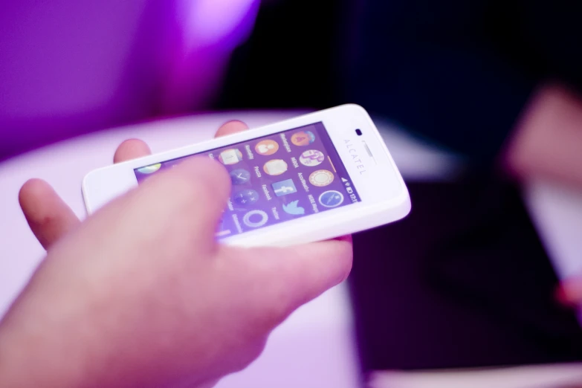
Camera-to-phone screen range? Tell me briefly.
Somewhere near 200mm.
